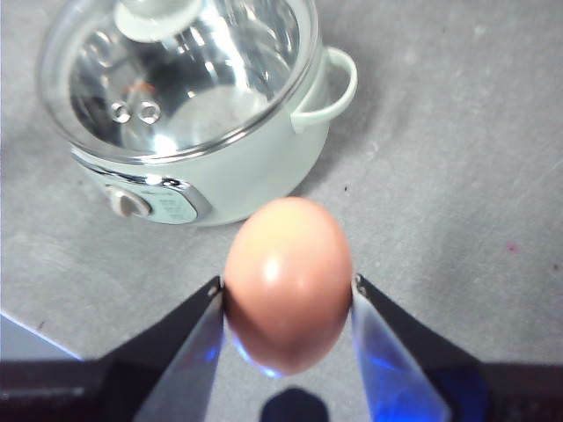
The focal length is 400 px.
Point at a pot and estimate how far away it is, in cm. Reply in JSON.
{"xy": [211, 167], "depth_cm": 29.7}
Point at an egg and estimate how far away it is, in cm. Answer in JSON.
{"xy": [287, 282], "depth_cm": 10.9}
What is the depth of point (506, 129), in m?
0.408
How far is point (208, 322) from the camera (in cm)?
10.3
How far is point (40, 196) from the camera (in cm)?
45.6
